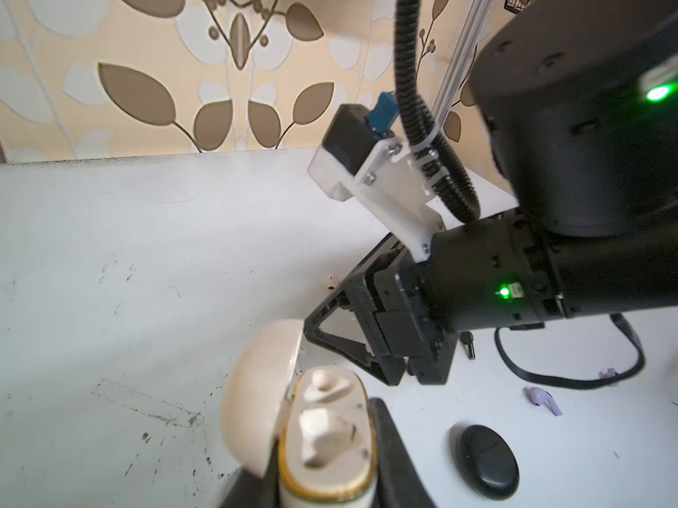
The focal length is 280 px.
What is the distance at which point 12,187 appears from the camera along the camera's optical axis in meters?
0.360

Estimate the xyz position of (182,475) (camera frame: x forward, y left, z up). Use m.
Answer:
(0.197, 0.111, -0.146)

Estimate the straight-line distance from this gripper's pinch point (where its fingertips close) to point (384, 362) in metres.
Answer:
0.076

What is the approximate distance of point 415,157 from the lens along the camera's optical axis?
0.511 ft

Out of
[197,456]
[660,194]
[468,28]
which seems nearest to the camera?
[660,194]

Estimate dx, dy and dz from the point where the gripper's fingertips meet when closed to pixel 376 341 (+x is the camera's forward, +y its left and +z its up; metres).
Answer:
(0.067, -0.025, 0.005)

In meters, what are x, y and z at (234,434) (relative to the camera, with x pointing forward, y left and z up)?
(0.067, 0.025, -0.041)

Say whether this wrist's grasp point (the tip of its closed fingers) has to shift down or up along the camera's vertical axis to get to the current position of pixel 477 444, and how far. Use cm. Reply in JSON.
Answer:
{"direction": "down", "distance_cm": 9.7}

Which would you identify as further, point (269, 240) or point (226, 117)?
point (226, 117)

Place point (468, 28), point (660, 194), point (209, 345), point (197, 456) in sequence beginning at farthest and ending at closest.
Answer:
point (468, 28), point (209, 345), point (197, 456), point (660, 194)

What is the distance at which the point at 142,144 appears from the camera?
19.58 inches

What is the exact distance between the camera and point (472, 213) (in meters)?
0.167

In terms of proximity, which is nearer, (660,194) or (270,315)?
(660,194)

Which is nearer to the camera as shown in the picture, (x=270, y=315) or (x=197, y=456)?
(x=197, y=456)

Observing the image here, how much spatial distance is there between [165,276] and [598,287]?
35.8 centimetres

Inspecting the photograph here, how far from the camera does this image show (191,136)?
536 millimetres

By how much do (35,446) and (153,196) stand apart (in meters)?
0.309

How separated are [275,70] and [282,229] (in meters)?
0.334

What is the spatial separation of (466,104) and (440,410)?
32.19 inches

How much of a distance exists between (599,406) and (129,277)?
53.2 cm

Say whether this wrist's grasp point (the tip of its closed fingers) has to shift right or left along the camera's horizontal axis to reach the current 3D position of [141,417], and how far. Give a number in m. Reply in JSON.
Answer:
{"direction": "left", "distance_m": 0.150}

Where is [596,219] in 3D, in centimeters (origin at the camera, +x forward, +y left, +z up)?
(9.5, -8.3, 1.1)

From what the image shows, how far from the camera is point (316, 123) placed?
2.212ft

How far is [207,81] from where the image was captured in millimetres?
500

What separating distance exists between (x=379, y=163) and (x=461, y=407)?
0.244 metres

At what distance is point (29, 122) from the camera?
40.1 cm

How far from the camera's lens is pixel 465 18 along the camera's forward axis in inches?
29.02
